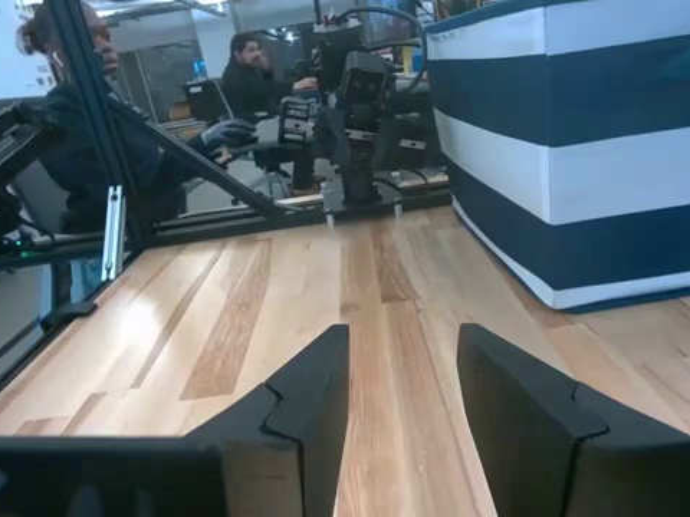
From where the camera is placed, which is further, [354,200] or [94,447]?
[354,200]

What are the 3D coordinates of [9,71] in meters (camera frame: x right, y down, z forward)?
(-2.476, -1.385, 3.503)

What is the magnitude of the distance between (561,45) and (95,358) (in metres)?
0.498

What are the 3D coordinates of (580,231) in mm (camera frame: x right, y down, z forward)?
(200, -23, 390)

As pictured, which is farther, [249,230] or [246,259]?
[249,230]

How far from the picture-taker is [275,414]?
0.209ft

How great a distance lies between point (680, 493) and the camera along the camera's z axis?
0.134ft

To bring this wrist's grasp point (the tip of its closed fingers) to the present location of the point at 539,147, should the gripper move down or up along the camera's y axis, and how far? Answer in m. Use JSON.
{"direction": "up", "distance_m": 0.106}

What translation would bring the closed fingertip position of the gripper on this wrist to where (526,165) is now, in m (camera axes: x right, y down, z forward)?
(0.134, -0.095, 0.267)

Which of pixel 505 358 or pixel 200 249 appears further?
pixel 200 249

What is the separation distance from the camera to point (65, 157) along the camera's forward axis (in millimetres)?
756

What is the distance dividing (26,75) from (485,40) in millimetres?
4180

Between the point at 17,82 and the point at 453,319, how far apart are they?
4.225 meters

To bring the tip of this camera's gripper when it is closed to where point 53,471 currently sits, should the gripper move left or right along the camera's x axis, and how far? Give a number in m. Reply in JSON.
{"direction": "left", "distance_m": 0.036}

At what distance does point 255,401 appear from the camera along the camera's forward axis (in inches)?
2.69

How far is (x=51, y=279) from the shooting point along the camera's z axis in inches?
27.76

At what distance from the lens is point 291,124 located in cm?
55.8

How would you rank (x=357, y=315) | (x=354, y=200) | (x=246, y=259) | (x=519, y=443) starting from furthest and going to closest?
(x=354, y=200) > (x=246, y=259) > (x=357, y=315) > (x=519, y=443)

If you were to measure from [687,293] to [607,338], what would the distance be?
110 mm

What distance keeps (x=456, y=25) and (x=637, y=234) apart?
250 mm

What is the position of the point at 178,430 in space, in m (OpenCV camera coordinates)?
(-0.126, 0.131, 0.356)

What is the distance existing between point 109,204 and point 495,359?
0.746 metres

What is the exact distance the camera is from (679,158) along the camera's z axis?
1.169ft

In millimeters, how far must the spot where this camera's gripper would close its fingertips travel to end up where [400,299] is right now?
383

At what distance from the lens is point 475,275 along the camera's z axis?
0.509 m

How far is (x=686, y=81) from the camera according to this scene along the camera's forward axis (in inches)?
12.90

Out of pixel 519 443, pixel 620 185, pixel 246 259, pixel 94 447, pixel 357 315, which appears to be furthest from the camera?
pixel 246 259
